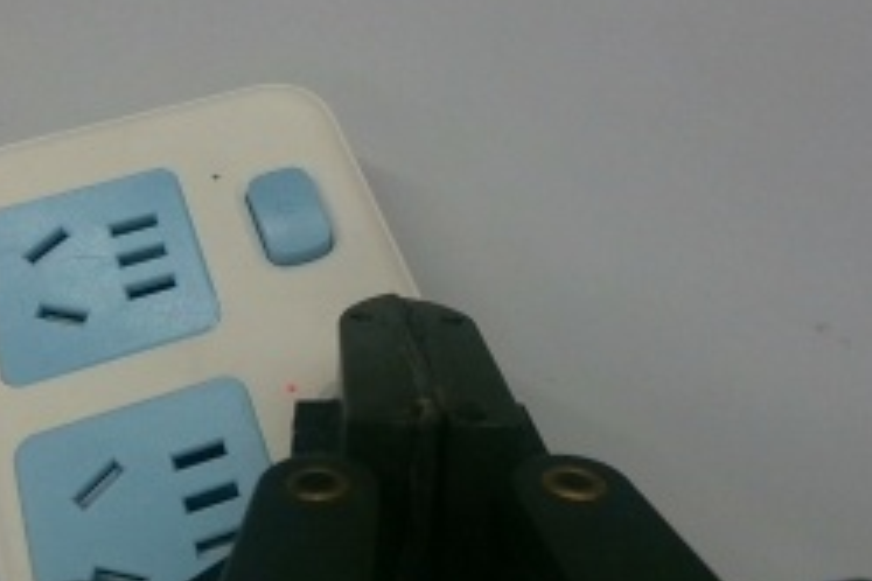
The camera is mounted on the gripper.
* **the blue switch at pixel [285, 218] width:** 1.2 cm
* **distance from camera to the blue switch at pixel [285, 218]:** 12.7 cm
